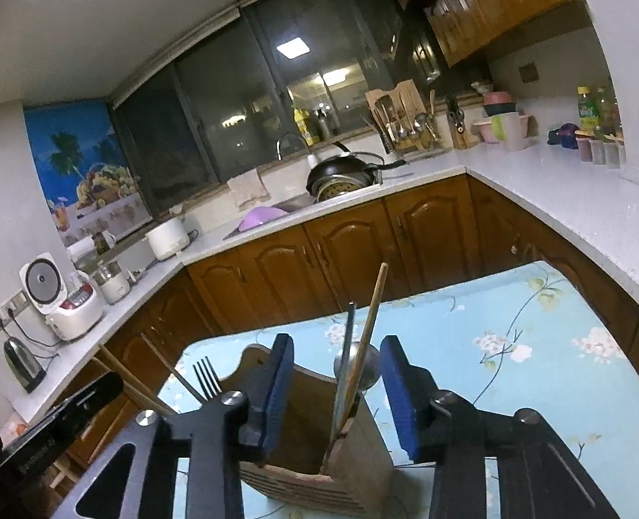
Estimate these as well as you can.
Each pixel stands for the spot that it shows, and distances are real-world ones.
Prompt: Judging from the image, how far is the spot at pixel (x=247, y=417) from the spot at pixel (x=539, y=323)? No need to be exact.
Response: 393 millimeters

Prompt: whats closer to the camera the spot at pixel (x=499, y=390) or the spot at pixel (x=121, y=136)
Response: The spot at pixel (x=499, y=390)

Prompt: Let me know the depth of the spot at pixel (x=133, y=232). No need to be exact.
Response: 1874 millimeters

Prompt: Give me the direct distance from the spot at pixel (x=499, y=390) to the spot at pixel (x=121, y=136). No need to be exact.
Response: 2673 millimeters

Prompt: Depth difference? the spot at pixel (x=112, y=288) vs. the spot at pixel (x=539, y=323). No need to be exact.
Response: 905 millimeters

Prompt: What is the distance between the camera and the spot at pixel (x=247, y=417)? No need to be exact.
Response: 74 millimeters

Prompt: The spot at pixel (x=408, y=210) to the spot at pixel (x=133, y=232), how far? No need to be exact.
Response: 1898 millimeters

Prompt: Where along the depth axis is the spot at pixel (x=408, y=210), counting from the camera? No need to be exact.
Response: 1119 millimeters

